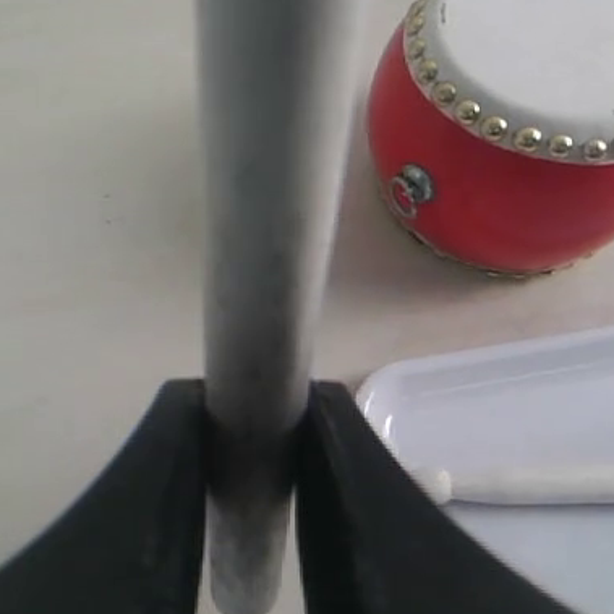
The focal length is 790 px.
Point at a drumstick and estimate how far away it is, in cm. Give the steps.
Pixel: (577, 485)
Edges: (593, 465), (594, 504)
Size in pixels = √((594 - 593)² + (504 - 465)²) = 39 px
Real size ≈ 1.6 cm
Depth = focal length × real size / size in pixels = 790 × 1.6 / 39 = 32.4 cm
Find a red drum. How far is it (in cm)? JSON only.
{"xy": [538, 83], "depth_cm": 32.6}
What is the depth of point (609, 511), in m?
0.332
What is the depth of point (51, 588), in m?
0.066
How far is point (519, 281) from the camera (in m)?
0.398
